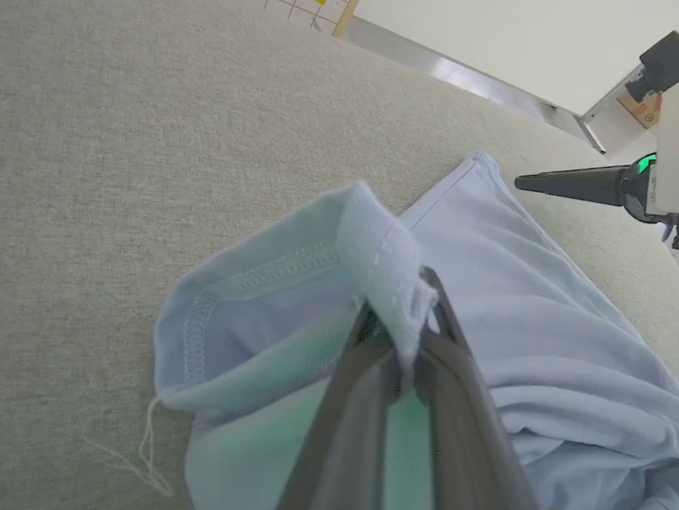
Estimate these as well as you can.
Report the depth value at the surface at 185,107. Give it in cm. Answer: The camera is 23.9 centimeters from the surface at 185,107.
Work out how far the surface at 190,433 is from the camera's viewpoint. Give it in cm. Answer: 16.4 centimeters.
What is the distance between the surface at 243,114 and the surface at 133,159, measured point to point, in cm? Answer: Estimated: 7.4 centimeters.
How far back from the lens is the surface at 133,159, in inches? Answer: Roughly 8.2 inches.
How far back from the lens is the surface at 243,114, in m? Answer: It's roughly 0.257 meters from the lens.
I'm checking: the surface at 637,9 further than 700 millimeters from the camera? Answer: yes
